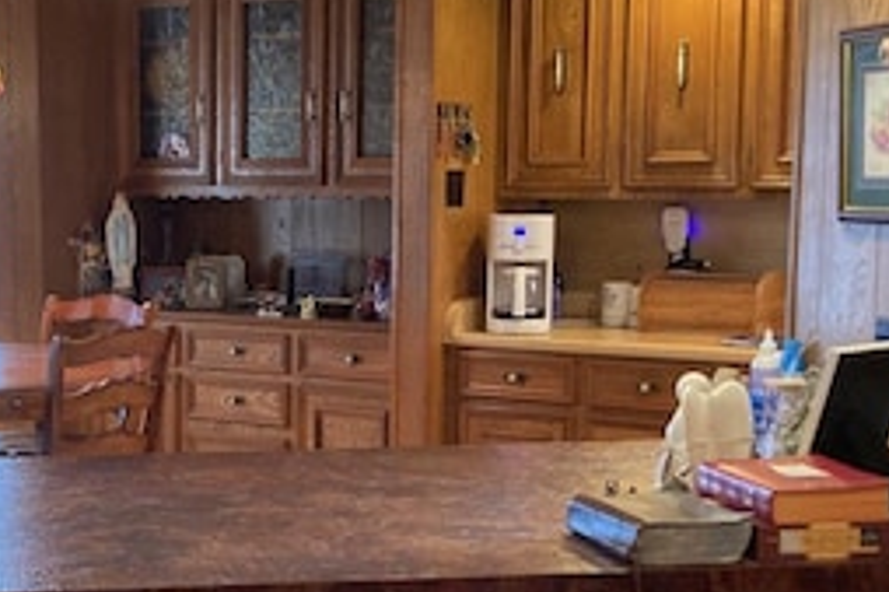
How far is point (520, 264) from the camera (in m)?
5.410
